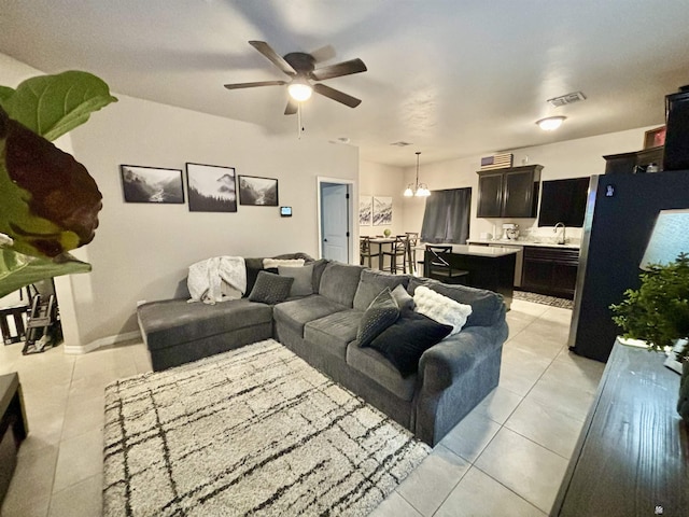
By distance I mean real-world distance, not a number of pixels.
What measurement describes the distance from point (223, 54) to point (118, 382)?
8.85ft

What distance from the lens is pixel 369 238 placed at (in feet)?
20.3

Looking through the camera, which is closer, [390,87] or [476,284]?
[390,87]

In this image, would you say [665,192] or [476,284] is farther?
[476,284]

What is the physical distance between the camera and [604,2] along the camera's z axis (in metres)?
1.73

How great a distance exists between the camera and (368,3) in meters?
1.75

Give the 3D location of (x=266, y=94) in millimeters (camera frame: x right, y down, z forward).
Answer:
(-765, -1609, 2916)

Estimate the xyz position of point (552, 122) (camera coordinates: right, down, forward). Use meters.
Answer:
(2.49, -1.63, 3.56)

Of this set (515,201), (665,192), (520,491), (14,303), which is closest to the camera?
(520,491)

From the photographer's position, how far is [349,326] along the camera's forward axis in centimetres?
243

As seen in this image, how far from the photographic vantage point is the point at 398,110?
3359mm

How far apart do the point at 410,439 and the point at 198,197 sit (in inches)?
128

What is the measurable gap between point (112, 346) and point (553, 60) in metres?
4.80

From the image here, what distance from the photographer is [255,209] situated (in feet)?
13.0

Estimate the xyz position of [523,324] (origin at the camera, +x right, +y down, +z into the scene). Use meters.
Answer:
(2.18, 0.80, 3.61)

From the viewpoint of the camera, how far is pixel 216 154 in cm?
357

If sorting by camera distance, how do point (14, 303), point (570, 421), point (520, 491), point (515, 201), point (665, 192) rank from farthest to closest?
point (515, 201), point (14, 303), point (665, 192), point (570, 421), point (520, 491)

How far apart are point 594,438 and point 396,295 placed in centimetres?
145

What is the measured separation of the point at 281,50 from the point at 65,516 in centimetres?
300

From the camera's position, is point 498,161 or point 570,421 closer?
point 570,421

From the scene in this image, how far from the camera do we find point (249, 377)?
244 centimetres

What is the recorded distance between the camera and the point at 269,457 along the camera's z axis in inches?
66.1

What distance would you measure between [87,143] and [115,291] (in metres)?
1.46
